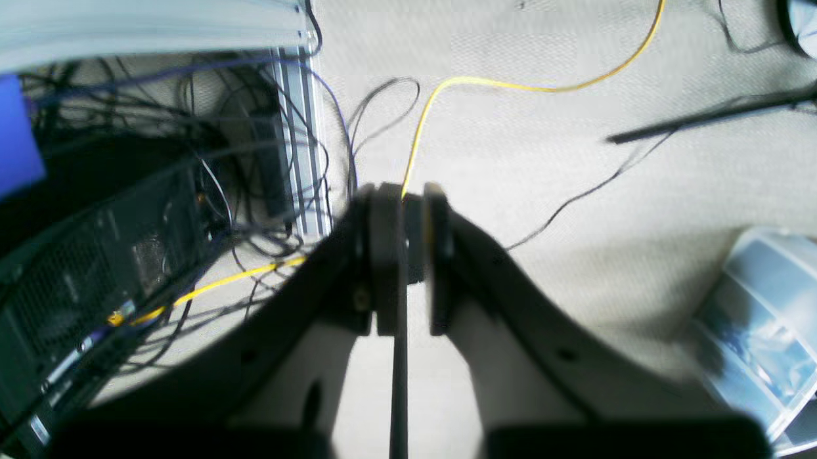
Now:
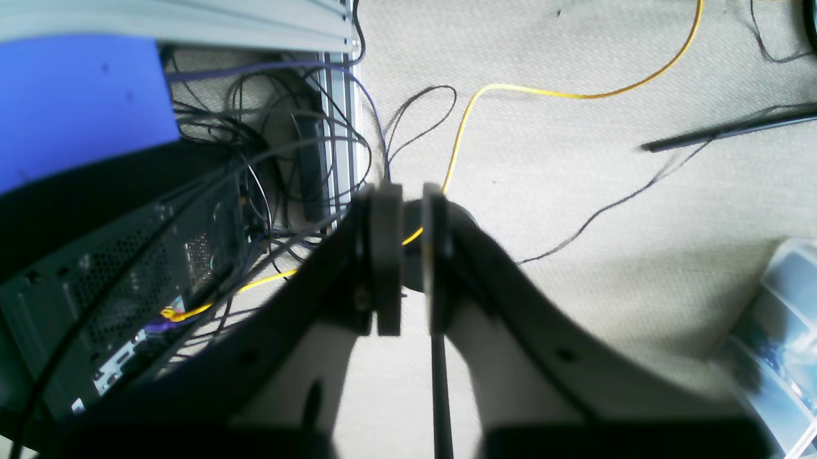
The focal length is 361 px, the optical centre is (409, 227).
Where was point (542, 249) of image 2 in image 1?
[511, 240]
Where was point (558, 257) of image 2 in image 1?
[528, 248]
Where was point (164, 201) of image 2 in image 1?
[102, 206]
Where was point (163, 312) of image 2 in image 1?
[111, 319]
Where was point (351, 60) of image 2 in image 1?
[308, 53]
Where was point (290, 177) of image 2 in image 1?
[251, 173]
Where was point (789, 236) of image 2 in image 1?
[753, 224]
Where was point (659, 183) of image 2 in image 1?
[624, 174]
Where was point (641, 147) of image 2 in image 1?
[607, 139]
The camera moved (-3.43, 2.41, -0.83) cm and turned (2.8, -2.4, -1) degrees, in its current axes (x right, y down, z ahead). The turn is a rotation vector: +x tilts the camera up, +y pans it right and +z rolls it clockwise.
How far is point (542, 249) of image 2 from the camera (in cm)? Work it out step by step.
Match in image 1: (511, 240)
Lens distortion: small
Without the rotation = (511, 240) rotated by (-2.8, 2.4, 1) degrees = (527, 260)
Disparity in x = 527 − 542 = -15 px
Pixels from centre = 527 − 409 = 118 px
Depth = (focal length × move right − pixels from centre × move ahead) ÷ disparity = (361 × (-3.43) − 118 × (-0.83)) ÷ (-15) = (-1238.23 − (-97.94)) ÷ (-15) = -1140.29 ÷ (-15) = 76.0 cm
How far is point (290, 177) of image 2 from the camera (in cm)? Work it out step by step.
Match in image 1: (251, 173)
Lens distortion: small
Without the rotation = (251, 173) rotated by (-2.8, 2.4, 1) degrees = (270, 189)
Disparity in x = 270 − 290 = -20 px
Pixels from centre = 270 − 409 = -139 px
Depth = (focal length × move right − pixels from centre × move ahead) ÷ disparity = (361 × (-3.43) − (-139) × (-0.83)) ÷ (-20) = (-1238.23 − 115.37) ÷ (-20) = -1353.6 ÷ (-20) = 67.7 cm
